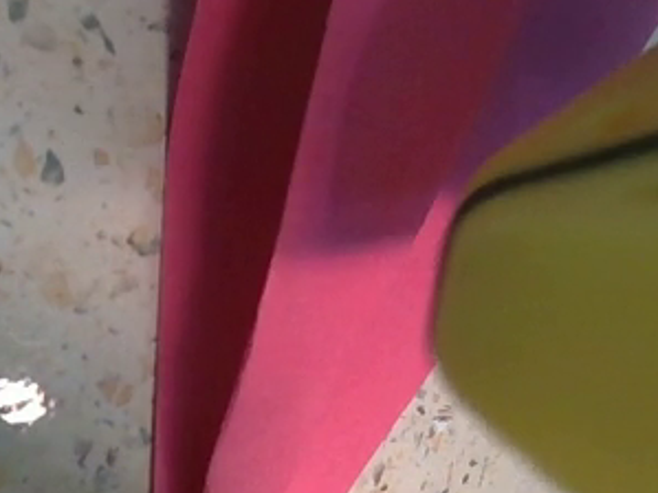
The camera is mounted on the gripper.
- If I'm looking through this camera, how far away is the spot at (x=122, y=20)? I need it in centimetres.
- about 7 centimetres
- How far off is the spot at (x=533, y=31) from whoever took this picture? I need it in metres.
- about 0.11 metres
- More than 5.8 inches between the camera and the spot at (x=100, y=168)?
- nope
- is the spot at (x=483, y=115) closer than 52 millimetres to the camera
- nope
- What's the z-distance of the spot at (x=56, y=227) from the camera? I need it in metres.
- about 0.07 metres
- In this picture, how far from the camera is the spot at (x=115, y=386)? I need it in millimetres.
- about 74 millimetres
